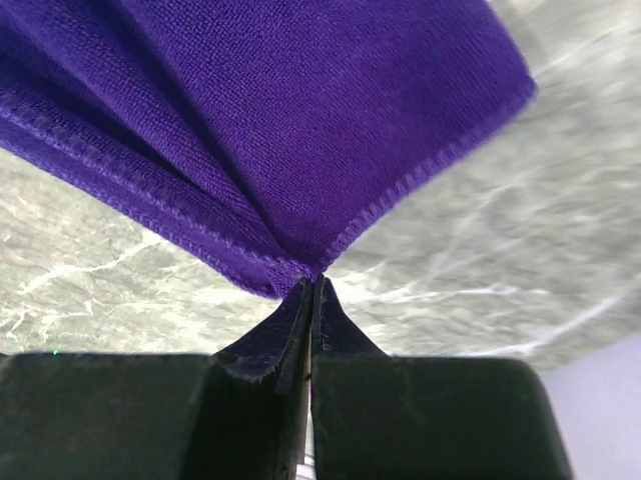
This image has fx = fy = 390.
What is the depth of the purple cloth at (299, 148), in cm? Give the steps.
Physical size: about 16.9 cm
Edges: (6, 148), (473, 148)
Apparent size = 473 - 6 = 467 px
Depth = focal length * physical size / apparent size = 390 * 16.9 / 467 = 14.1 cm
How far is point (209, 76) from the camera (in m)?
0.131
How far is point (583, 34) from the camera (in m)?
0.115
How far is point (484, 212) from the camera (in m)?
0.159
